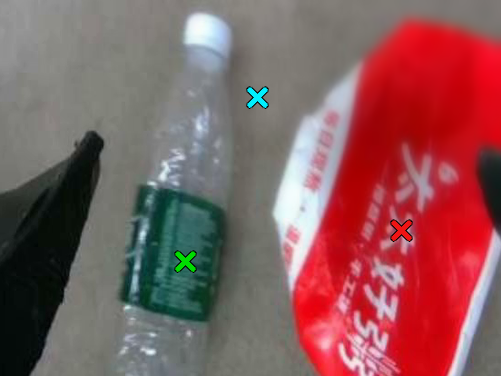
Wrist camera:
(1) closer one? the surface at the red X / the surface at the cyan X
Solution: The surface at the red X
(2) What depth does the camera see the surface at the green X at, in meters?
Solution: Roughly 0.252 meters
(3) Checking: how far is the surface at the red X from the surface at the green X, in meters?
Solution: Roughly 0.116 meters
